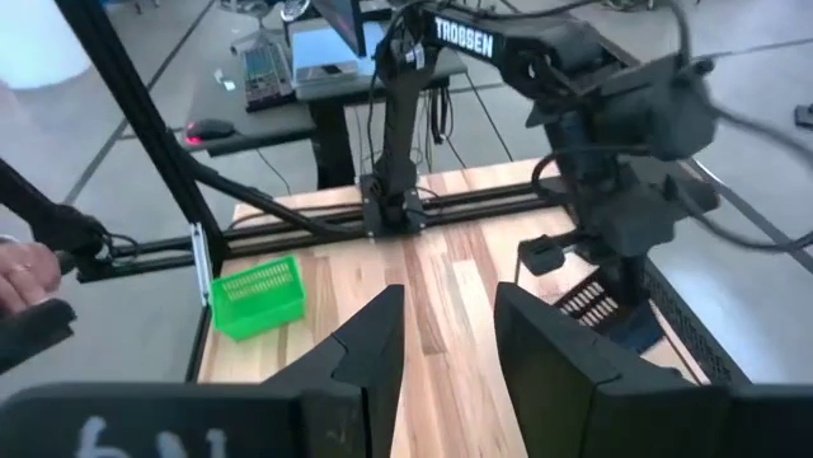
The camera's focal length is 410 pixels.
the green basket at 258,297 is the destination; in depth from the camera, the keyboard at 267,70 goes closer
Vertical direction of the keyboard at 267,70 from the green basket at 258,297 in the frame: up
